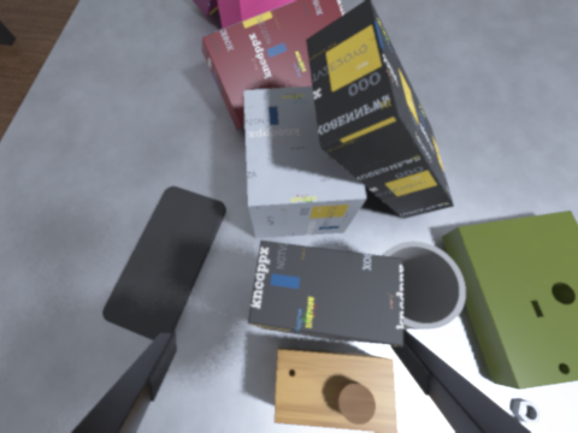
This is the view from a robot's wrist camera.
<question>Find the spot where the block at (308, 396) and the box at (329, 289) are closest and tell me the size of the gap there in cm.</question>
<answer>0.9 cm</answer>
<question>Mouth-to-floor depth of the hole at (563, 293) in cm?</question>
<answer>2.1 cm</answer>
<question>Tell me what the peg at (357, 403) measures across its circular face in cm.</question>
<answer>2.4 cm</answer>
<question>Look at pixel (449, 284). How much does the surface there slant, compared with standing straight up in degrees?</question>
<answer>1 degree</answer>
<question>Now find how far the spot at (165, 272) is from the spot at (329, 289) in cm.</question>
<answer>21.3 cm</answer>
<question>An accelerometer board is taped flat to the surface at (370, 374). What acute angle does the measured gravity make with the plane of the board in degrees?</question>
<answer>90 degrees</answer>
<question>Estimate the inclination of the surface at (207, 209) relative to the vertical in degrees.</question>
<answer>90 degrees</answer>
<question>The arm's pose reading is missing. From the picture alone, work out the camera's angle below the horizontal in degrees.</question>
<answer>69 degrees</answer>
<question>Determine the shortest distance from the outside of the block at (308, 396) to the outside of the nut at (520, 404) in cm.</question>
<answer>11.4 cm</answer>
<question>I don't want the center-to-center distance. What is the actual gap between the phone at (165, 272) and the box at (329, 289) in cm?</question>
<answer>7.1 cm</answer>
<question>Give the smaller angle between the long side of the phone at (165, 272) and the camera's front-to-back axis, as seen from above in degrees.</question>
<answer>14 degrees</answer>
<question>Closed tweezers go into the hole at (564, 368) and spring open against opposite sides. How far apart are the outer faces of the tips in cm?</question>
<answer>0.8 cm</answer>
